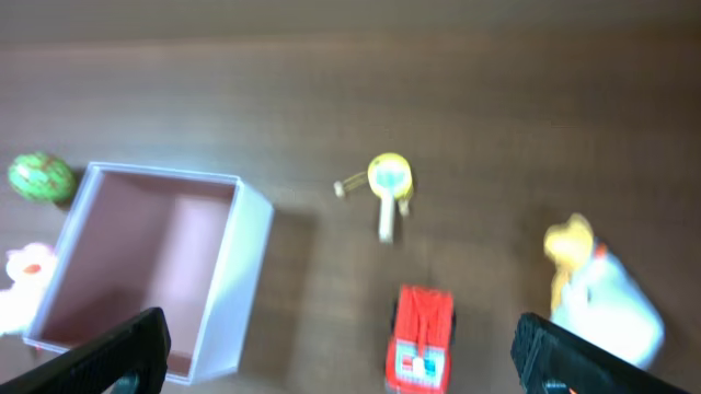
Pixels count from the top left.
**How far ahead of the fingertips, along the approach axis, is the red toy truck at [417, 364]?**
136 mm in the pointing direction.

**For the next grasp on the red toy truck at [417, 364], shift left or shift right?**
Right!

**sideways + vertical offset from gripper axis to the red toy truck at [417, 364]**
Shift 57 mm right and 177 mm down.

